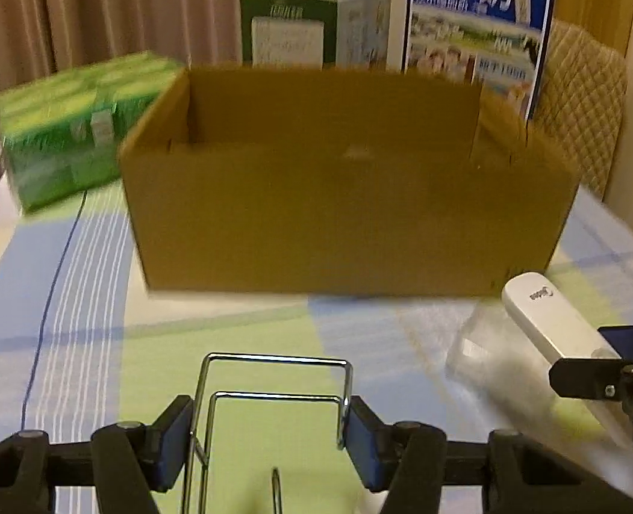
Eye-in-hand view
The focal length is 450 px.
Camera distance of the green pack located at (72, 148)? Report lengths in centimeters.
That's 43 cm.
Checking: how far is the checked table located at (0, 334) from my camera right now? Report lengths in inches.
Roughly 12 in from the viewpoint.
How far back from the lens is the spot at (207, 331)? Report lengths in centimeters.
Around 33 cm.
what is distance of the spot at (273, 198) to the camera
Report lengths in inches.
Roughly 12 in.
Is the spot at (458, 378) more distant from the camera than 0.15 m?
Yes
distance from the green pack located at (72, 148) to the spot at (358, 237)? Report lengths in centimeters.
Best guess: 33 cm.
